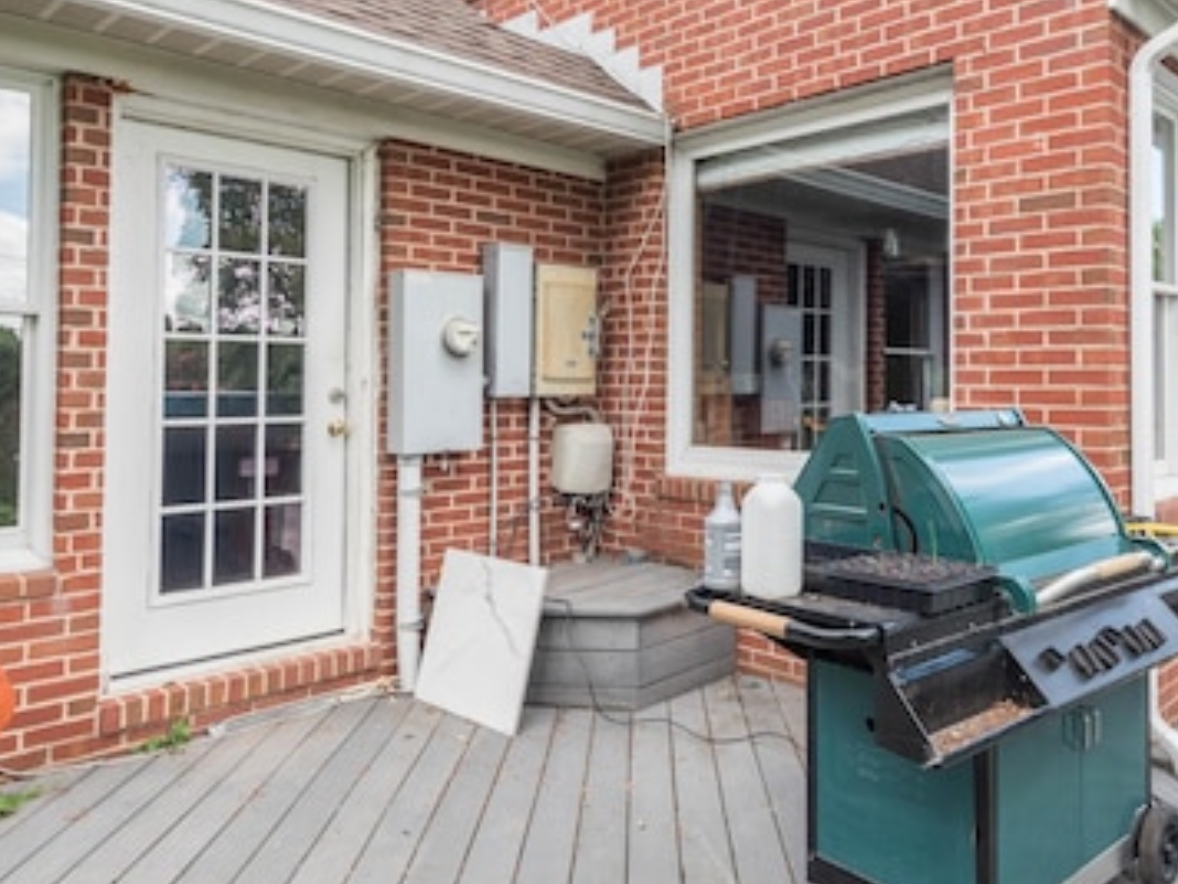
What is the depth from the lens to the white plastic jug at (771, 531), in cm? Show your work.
Opposite edges: (771, 475), (771, 601)
Physical size parallel to the image plane ≈ 28.0 cm
Size in pixels = 601 - 475 = 126 px
Focal length ≈ 910 px
Distance = focal length · physical size / size in pixels = 910 · 28.0 / 126 = 202.2 cm
